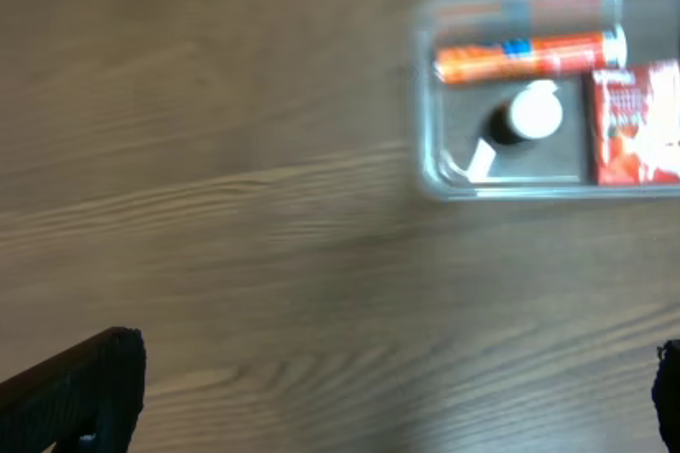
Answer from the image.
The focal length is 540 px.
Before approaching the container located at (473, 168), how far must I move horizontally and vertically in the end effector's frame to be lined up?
2.4 in right, 4.6 in down.
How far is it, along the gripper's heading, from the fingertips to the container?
About 12.6 in.
